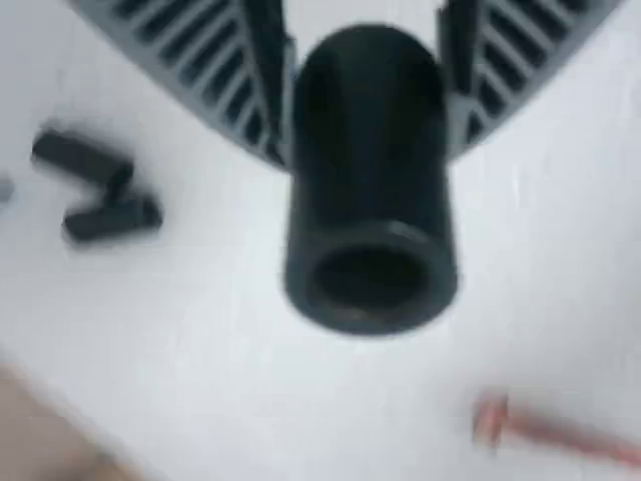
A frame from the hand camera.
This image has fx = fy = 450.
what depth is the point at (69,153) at 13 in.
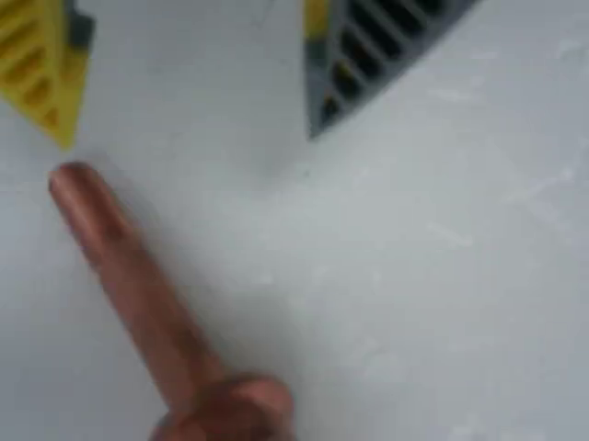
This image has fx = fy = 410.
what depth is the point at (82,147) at 6 in.
